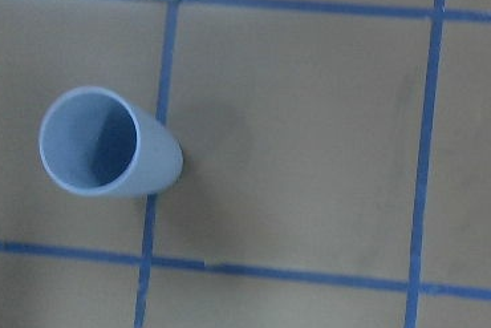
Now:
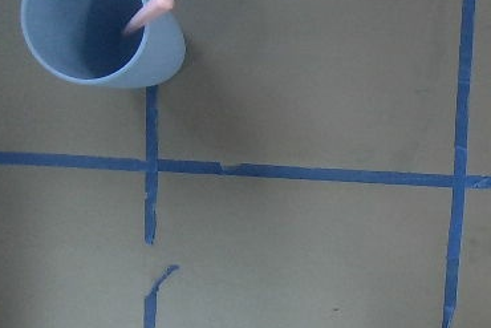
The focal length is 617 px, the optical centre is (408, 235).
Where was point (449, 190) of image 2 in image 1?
[404, 294]
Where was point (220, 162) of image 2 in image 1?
[204, 261]
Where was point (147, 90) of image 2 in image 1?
[148, 196]
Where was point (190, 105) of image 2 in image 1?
[182, 211]
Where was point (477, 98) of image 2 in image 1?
[431, 214]
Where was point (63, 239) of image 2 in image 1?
[63, 323]
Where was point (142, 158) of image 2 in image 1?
[138, 254]
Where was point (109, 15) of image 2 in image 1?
[119, 135]
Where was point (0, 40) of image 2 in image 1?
[31, 151]
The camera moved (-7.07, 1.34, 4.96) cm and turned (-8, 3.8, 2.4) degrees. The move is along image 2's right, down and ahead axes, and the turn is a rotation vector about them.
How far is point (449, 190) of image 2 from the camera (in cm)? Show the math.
Same point in image 1: (404, 294)
Lens distortion: small
With the camera's turn undone = (404, 294) rotated by (8, -3.8, -2.4) degrees = (364, 209)
Parallax in x = 364 − 449 = -85 px
Pixels from centre = 364 − 408 = -44 px
Depth = (focal length × move right − pixels from centre × move ahead) / parallax = (617 × (-7.07) − (-44) × 4.96) / (-85) = (-4362.19 − (-218.24)) / (-85) = -4143.95 / (-85) = 48.8 cm
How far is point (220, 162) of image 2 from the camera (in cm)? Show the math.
Same point in image 1: (204, 261)
Lens distortion: small
With the camera's turn undone = (204, 261) rotated by (8, -3.8, -2.4) degrees = (156, 184)
Parallax in x = 156 − 220 = -64 px
Pixels from centre = 156 − 408 = -252 px
Depth = (focal length × move right − pixels from centre × move ahead) / parallax = (617 × (-7.07) − (-252) × 4.96) / (-64) = (-4362.19 − (-1249.92)) / (-64) = -3112.27 / (-64) = 48.6 cm
